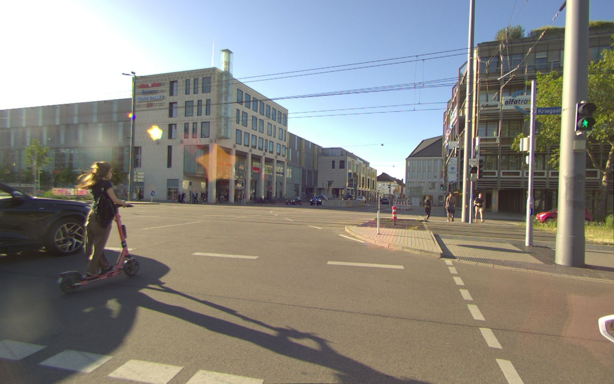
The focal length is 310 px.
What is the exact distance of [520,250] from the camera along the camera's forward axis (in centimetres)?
775

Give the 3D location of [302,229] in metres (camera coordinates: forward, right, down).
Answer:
(10.70, -0.24, 1.15)

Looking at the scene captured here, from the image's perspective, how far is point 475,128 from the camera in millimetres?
39160

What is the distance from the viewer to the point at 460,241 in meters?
8.83

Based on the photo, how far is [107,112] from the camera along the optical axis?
58232mm

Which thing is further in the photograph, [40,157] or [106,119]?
[106,119]

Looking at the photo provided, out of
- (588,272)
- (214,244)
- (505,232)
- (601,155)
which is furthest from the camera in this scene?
(601,155)

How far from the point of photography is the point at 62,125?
61.6 meters

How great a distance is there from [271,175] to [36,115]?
160ft

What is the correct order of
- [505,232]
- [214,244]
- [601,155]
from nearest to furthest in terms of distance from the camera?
1. [214,244]
2. [505,232]
3. [601,155]

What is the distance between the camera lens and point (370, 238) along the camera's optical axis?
29.0ft

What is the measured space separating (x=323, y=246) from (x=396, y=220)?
8.42m

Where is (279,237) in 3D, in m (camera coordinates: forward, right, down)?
(8.93, -0.85, 1.18)

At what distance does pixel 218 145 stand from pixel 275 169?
1807 cm

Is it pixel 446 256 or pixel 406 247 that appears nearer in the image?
pixel 446 256

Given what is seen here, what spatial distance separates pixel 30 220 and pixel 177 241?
2872 mm

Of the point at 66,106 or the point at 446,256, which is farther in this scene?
the point at 66,106

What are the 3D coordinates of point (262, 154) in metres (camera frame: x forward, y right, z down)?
(65.18, -9.82, -7.94)

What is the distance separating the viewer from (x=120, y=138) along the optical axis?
56955mm

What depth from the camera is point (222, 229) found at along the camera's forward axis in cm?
1022

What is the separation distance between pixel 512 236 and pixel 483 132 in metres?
35.2

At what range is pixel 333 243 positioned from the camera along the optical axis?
8065mm

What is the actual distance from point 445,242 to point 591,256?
3.08 metres
